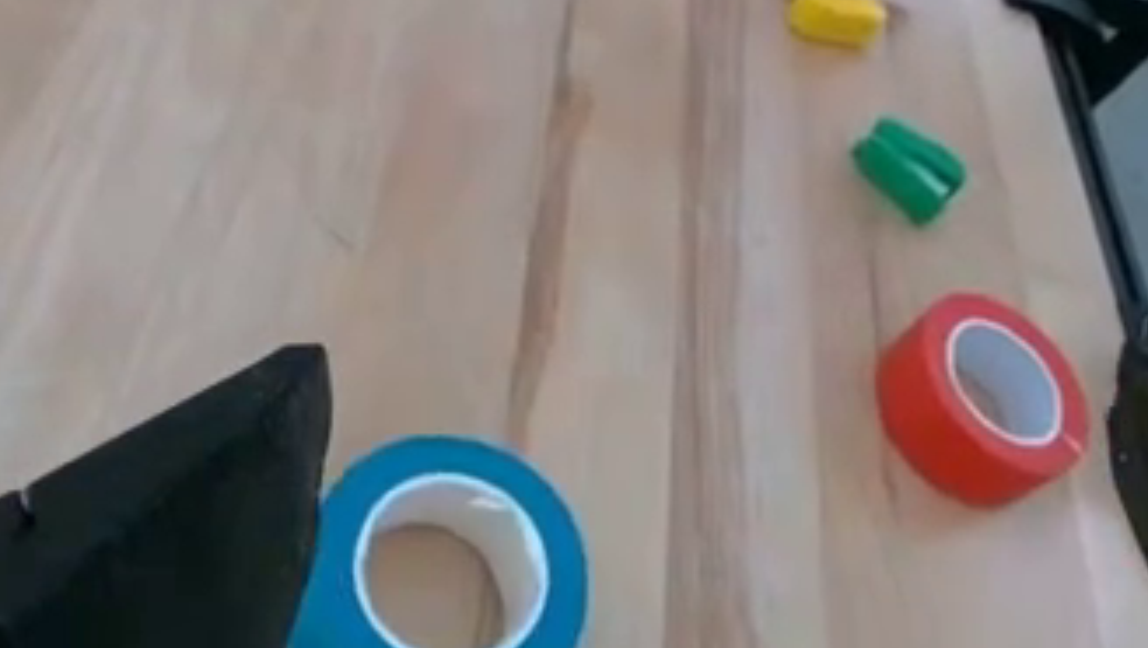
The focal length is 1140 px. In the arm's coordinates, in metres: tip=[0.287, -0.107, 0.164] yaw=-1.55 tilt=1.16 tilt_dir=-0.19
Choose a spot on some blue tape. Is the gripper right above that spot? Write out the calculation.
Blue tape: pixel (439, 586)
Going straight down, the gripper lands: below the picture
Gap right in the picture ≈ 0.024 m
Gap up in the picture ≈ 0.049 m
Picture right, in the arm's axes = (cos(yaw), sin(yaw)) = (cos(-1.55), sin(-1.55)) = (0.021, -1.000)
Picture up, in the arm's axes = (-sin(yaw), cos(yaw)) = (1.000, 0.021)
Move = gap right × picture right + gap up × picture up = 0.024 × (0.021, -1.000) + 0.049 × (1.000, 0.021) = (0.050, -0.023) m
New position = tip + move = (0.287, -0.107) + (0.050, -0.023) = (0.337, -0.130) m
Length of the move = √(0.050² + (-0.023)²) = 0.055 m
Lined up (within 0.02 m)? 0.055 ≥ 0.02, so no
